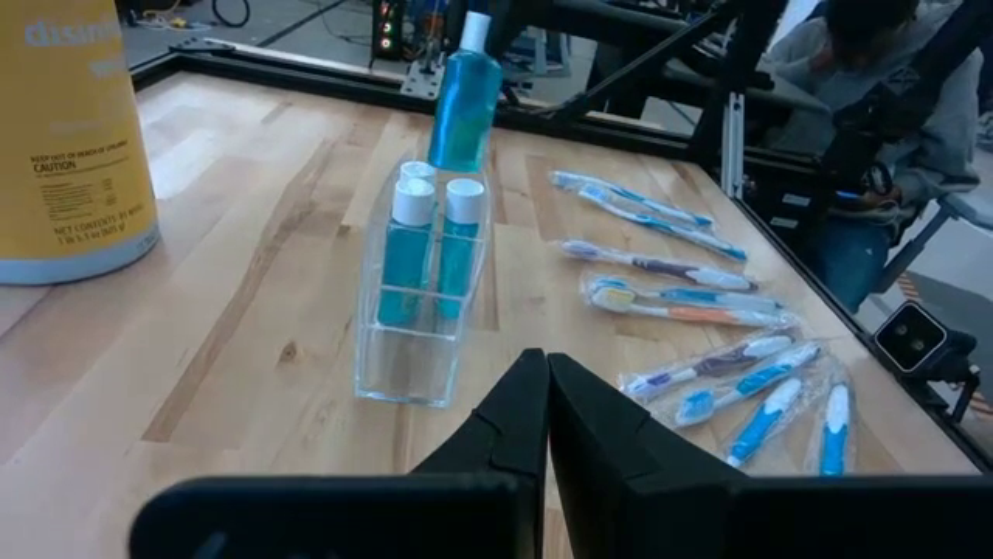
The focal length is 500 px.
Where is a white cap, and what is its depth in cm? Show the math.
Pixel: (463, 191)
Edges: (464, 179), (464, 224)
Span in pixels = 224 − 179 = 45 px
Actual span ≈ 2.7 cm
Distance = focal length × actual span ÷ span in pixels = 500 × 2.7 ÷ 45 = 30.0 cm
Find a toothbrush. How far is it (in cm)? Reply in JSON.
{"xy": [773, 409], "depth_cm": 33.3}
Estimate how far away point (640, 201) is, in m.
0.581
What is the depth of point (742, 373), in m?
0.363
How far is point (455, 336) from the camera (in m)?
0.331
